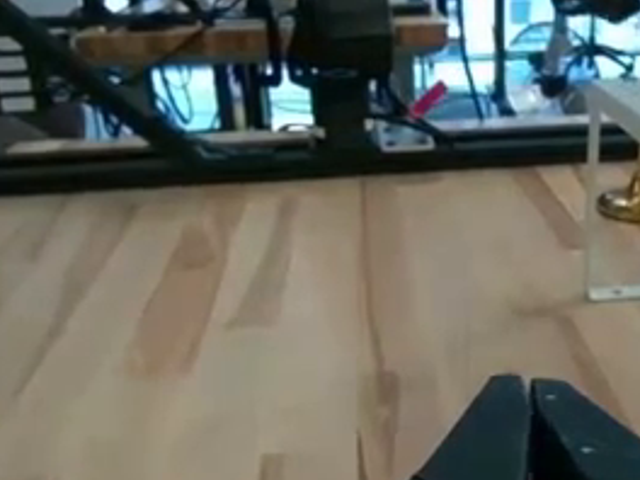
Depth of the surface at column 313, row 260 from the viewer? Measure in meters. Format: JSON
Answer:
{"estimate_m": 0.579}
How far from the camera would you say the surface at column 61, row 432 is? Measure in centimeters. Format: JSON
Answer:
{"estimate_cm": 40.9}
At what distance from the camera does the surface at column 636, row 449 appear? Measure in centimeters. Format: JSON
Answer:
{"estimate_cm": 7.6}
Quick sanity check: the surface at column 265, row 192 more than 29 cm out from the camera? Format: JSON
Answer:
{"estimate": true}
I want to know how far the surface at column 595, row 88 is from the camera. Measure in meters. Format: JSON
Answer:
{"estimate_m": 0.426}
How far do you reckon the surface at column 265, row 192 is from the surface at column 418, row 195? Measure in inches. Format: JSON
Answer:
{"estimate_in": 5.4}
